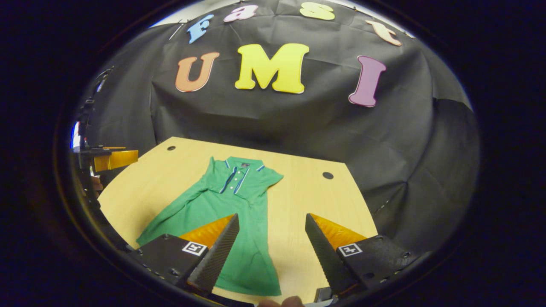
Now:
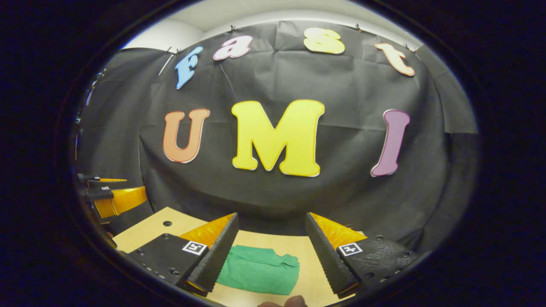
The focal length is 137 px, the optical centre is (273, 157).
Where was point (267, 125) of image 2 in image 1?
[265, 58]
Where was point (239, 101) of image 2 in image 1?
[244, 44]
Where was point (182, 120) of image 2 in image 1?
[195, 62]
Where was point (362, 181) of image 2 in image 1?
[342, 105]
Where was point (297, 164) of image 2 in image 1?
[286, 83]
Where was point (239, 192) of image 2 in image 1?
[238, 109]
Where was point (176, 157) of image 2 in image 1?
[187, 88]
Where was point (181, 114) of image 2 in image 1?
[194, 58]
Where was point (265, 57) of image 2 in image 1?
[267, 19]
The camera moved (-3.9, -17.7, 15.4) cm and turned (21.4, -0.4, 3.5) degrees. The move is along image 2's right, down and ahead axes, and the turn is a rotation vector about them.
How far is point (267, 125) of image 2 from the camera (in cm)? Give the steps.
Match in image 1: (265, 58)
Lens distortion: too large to triangulate
Depth ~ 48.0 cm
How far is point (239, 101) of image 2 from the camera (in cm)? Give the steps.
Match in image 1: (244, 44)
Lens distortion: too large to triangulate
Depth ~ 49.0 cm
